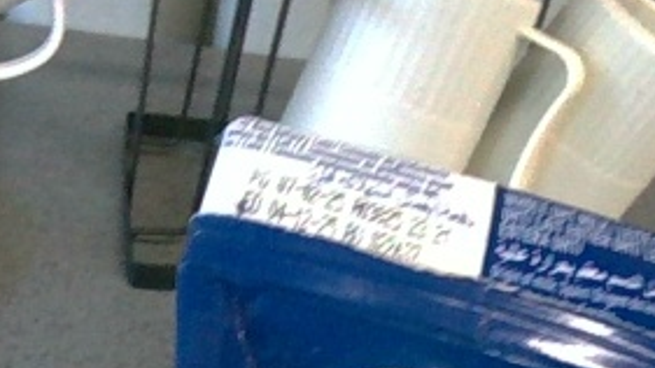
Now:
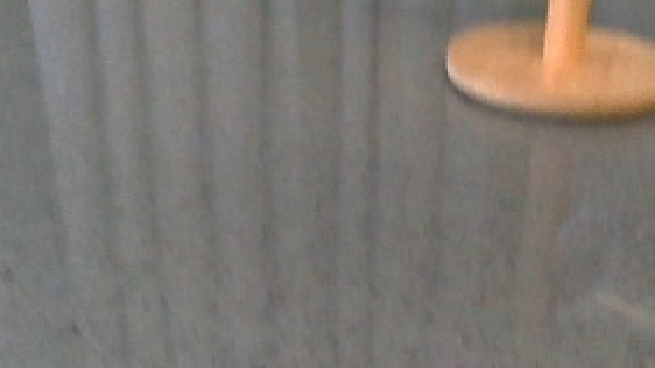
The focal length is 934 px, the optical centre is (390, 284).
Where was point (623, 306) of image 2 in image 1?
out of view
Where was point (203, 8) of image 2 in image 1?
out of view
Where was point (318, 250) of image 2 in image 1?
out of view
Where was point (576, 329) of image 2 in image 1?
out of view
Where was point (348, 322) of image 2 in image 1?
out of view
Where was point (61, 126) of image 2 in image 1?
out of view
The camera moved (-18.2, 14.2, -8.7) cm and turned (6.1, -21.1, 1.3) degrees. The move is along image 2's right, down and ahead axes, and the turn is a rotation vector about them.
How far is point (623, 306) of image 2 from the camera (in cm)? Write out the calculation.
In image 1: out of view, so can't triangulate
Depth: about 32.3 cm
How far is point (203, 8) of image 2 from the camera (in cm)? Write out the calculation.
In image 1: out of view, so can't triangulate
Depth: about 61.6 cm
